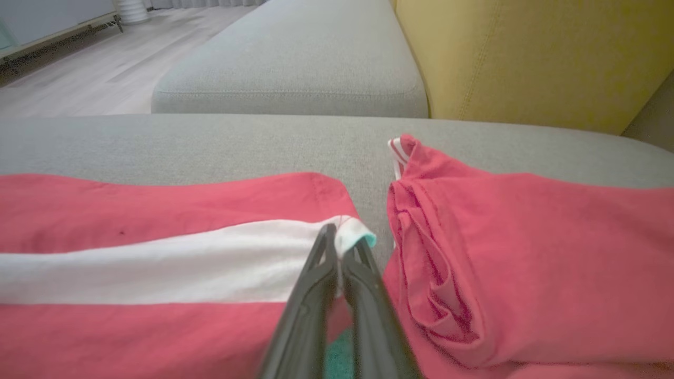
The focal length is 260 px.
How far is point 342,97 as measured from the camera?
1.518ft

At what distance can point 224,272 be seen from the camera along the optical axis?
0.375 feet

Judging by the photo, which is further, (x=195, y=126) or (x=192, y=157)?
(x=195, y=126)

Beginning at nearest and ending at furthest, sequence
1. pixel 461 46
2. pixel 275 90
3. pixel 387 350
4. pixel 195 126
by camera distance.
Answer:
pixel 387 350
pixel 195 126
pixel 461 46
pixel 275 90

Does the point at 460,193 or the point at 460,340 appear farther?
the point at 460,193

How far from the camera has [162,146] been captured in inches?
10.55

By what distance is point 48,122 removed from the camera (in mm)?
335

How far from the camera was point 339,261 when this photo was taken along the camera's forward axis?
0.283ft

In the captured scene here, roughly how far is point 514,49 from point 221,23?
2846 mm

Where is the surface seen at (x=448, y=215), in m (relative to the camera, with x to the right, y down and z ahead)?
(0.059, 0.003, 0.138)

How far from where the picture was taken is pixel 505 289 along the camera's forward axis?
0.366 feet

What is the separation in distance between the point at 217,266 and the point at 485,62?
43.9 centimetres

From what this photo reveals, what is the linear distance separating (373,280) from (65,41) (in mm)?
3537

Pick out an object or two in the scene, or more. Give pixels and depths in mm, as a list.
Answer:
- white-striped hem (350, 234): 93 mm
- yellow backrest (532, 52): 336 mm

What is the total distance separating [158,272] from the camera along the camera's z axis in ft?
0.380

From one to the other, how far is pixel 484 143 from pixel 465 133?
27mm

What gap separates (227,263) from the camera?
0.115 m

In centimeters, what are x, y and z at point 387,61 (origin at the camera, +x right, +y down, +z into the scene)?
(10.0, -29.7, 51.4)
